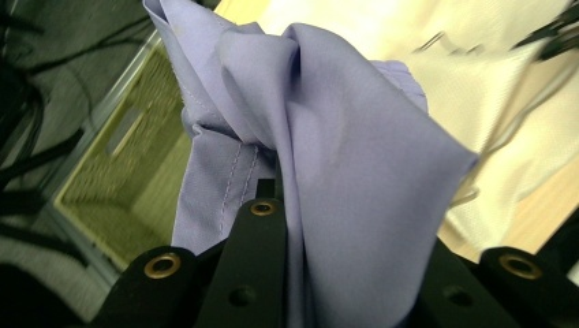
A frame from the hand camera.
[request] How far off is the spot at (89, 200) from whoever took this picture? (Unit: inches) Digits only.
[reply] 18.0
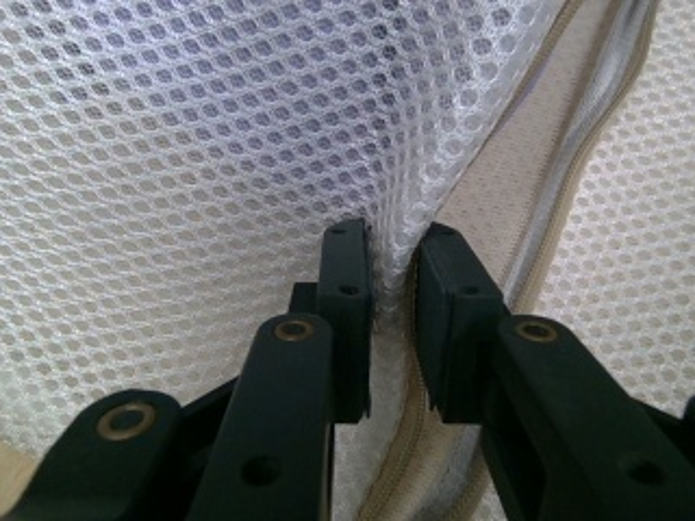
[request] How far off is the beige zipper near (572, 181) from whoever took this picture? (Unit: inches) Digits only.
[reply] 4.9
